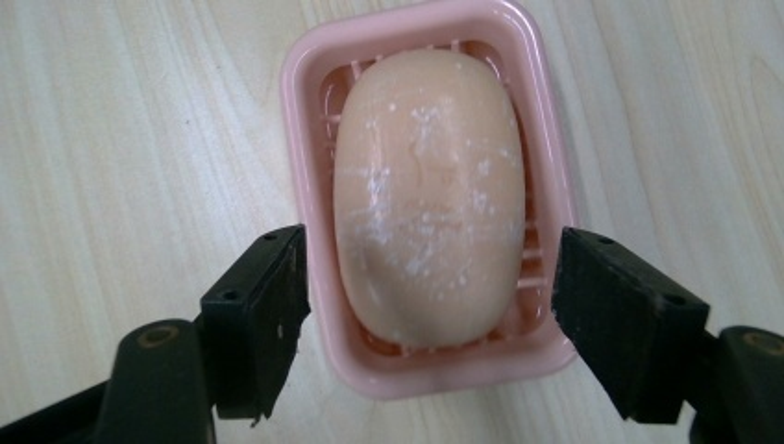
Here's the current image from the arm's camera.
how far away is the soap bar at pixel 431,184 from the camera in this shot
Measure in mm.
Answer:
About 112 millimetres from the camera.
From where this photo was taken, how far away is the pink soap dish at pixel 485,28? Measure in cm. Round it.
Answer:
The depth is 13 centimetres.
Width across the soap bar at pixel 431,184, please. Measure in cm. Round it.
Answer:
I'd estimate 6 centimetres.
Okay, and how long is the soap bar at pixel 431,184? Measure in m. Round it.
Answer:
0.09 metres or so.
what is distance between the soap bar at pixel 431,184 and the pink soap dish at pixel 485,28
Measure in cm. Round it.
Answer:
Just about 5 centimetres.
